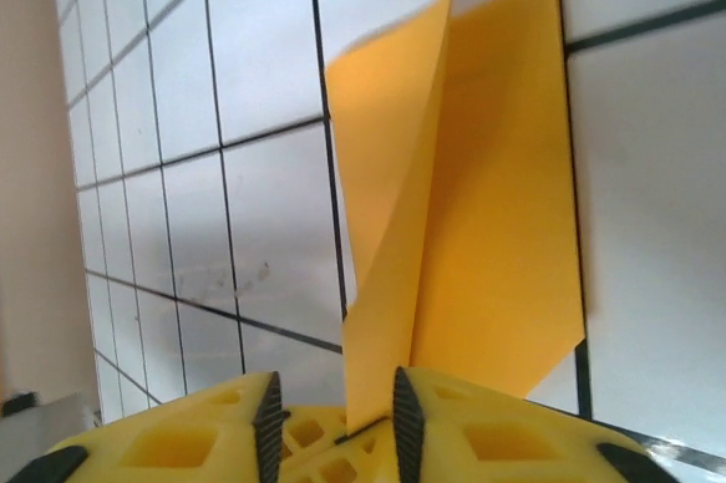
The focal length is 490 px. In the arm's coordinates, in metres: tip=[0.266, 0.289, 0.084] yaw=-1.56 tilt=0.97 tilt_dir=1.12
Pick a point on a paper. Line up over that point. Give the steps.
Paper: at (463, 219)
Going straight down, the gripper lands at: (547, 316)
Error right in the picture ≈ -0.029 m
Error up in the picture ≈ 0.026 m
Picture right, in the arm's axes = (cos(yaw), sin(yaw)) = (cos(-1.56), sin(-1.56)) = (0.011, -1.000)
Picture up, in the arm's axes = (-sin(yaw), cos(yaw)) = (1.000, 0.011)
Move = error right × picture right + error up × picture up = -0.029 × (0.011, -1.000) + 0.026 × (1.000, 0.011) = (0.026, 0.029) m
Goal = tip + move = (0.266, 0.289) + (0.026, 0.029) = (0.292, 0.318) m
Distance to move = √(0.026² + 0.029²) = 0.039 m
Already lined up (within 0.02 m)? 0.039 ≥ 0.02, so no
